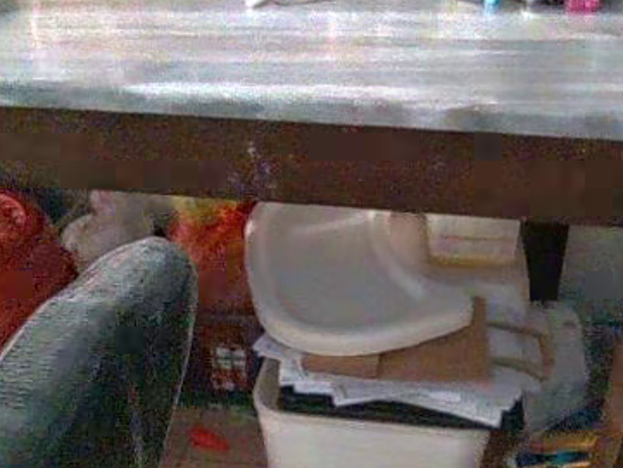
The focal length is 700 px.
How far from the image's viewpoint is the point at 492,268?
1.01 m

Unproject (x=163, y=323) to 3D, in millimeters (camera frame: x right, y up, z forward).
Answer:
(-18, -11, 88)

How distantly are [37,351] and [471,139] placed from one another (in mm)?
423

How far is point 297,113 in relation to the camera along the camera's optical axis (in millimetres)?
459

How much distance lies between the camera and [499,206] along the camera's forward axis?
1.614ft

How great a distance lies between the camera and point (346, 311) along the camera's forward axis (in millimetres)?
941

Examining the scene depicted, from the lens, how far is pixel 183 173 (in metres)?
0.53

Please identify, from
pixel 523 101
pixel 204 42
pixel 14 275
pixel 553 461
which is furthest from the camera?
pixel 553 461

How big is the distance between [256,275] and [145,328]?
0.94 metres

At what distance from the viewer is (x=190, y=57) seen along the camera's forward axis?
542 mm

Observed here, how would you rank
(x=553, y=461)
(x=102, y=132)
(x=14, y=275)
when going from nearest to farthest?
(x=102, y=132)
(x=14, y=275)
(x=553, y=461)

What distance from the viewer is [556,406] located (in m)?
0.94

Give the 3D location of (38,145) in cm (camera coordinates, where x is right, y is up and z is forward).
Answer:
(-20.0, 6.5, 53.3)

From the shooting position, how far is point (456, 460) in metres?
0.89

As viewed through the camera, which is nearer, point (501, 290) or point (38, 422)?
point (38, 422)

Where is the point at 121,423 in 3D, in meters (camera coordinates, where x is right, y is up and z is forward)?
(-0.020, -0.020, 0.076)

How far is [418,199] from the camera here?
50.2 cm

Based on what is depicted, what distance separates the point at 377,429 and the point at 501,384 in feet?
0.55

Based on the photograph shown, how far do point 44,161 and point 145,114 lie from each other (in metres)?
0.10

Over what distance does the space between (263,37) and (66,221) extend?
63.4cm

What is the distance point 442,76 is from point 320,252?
586 mm

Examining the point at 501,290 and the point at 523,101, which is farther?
the point at 501,290
